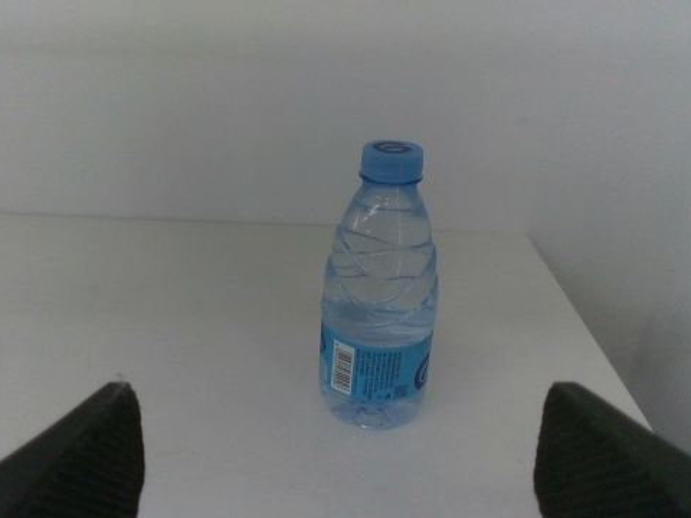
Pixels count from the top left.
What is the depth value of point (x=42, y=453)? Use a full sentence.
=> Measured from the camera, point (x=42, y=453) is 8.6 cm away.
Point (x=288, y=262) is how far from the camera? Use a full sentence.
=> The image puts point (x=288, y=262) at a depth of 57.4 cm.
what depth is point (x=281, y=74) at
Use a full sentence.
=> The scene depth at point (x=281, y=74) is 57.1 cm.
Distance of point (x=62, y=261) from the lens? Use a full sentence.
=> The depth of point (x=62, y=261) is 54.5 cm.
Answer this for the image: point (x=197, y=199) closer to the camera than point (x=69, y=295)? Reply YES or NO.
=> NO
Is it more than 100 cm from the camera to point (x=481, y=95)? Reply YES or NO.
=> NO
How far is point (x=281, y=74) to point (x=288, y=262)? Use a full sentence.
=> As the crow flies, point (x=281, y=74) to point (x=288, y=262) is 16.6 cm.
